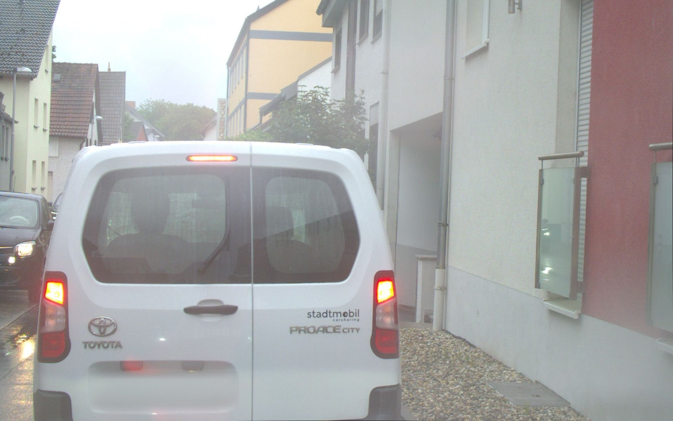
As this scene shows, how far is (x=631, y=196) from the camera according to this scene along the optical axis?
7.79 meters

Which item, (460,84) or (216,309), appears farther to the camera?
(460,84)

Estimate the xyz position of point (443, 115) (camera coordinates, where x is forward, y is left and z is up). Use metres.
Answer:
(15.39, -1.39, 1.15)

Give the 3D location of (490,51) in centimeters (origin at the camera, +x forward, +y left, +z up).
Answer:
(1318, -172, 169)

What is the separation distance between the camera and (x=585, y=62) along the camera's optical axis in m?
9.39

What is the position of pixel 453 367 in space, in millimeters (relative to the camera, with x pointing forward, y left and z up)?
(11012, -1094, -1470)

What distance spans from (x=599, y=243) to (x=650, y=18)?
5.50ft

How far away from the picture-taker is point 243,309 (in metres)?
5.48

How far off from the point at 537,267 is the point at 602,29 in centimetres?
217

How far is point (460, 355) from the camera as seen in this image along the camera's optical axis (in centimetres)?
1172

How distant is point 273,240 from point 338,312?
1.47 feet

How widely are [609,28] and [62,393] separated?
15.7 ft

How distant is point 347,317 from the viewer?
5563 mm

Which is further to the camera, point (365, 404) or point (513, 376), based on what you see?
point (513, 376)

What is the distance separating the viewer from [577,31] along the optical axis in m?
9.41

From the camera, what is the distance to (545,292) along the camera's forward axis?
32.4 feet

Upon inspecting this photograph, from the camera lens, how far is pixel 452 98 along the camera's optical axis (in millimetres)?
14823

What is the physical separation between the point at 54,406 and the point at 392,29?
1511cm

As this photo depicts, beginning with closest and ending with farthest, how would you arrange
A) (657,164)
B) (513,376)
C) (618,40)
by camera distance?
1. (657,164)
2. (618,40)
3. (513,376)

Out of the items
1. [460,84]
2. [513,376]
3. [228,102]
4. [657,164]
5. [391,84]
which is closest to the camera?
[657,164]

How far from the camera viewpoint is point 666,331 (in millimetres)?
6847

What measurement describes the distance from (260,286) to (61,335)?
0.93 meters

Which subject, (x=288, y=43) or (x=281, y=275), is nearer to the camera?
(x=281, y=275)
